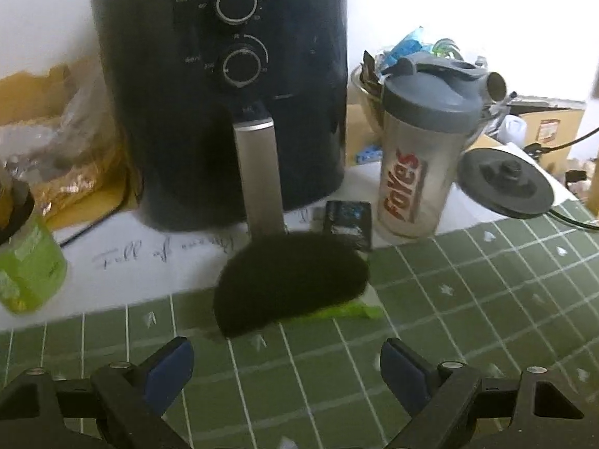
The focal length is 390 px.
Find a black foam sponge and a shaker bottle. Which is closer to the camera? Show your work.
Black foam sponge: at (283, 276), depth: about 29.5 cm
Shaker bottle: at (436, 101), depth: about 26.7 cm
Comparison: 26.7 < 29.5
Closer to the camera: shaker bottle
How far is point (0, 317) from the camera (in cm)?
33.2
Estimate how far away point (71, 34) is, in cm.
48.9
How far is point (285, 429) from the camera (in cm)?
26.6
